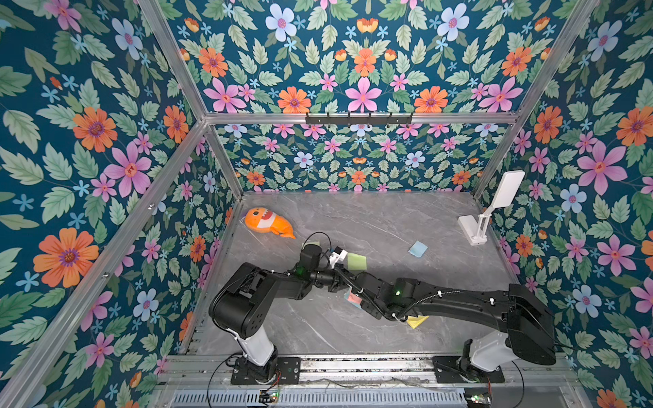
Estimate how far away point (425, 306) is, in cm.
52.4
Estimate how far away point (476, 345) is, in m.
0.63
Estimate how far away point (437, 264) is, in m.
0.98
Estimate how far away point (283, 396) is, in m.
0.71
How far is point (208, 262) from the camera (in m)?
1.02
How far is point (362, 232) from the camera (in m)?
1.09
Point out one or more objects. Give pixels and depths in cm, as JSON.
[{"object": "black hook rail", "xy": [328, 120], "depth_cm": 94.0}, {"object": "white phone stand", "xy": [479, 236], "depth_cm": 102.8}, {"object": "orange clownfish plush toy", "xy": [262, 220], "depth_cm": 101.7}]
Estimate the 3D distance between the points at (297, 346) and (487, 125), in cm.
108.0
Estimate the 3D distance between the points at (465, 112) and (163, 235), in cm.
113.5
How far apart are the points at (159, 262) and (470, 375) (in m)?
0.94
